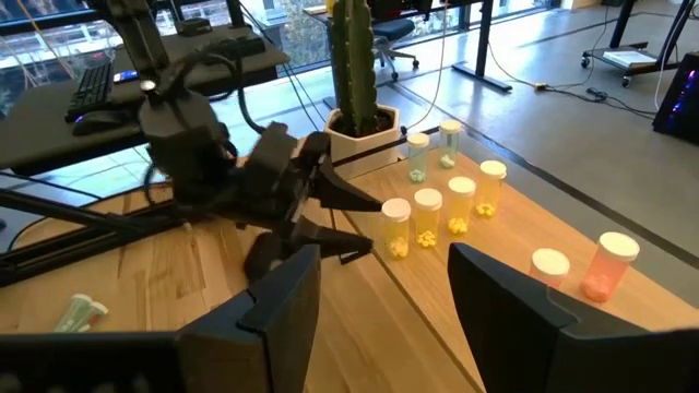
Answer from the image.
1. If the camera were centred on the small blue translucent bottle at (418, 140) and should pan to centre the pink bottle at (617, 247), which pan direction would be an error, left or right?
left
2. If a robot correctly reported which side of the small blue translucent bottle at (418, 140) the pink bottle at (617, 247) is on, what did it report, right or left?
right
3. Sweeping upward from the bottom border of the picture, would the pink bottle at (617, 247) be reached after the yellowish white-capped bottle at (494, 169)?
no
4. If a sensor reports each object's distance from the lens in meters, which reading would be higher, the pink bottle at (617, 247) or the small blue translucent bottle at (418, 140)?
the small blue translucent bottle
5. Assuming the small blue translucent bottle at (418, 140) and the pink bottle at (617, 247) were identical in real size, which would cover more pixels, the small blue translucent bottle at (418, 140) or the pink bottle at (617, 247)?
the pink bottle
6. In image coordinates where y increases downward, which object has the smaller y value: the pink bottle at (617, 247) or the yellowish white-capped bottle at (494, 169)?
the yellowish white-capped bottle
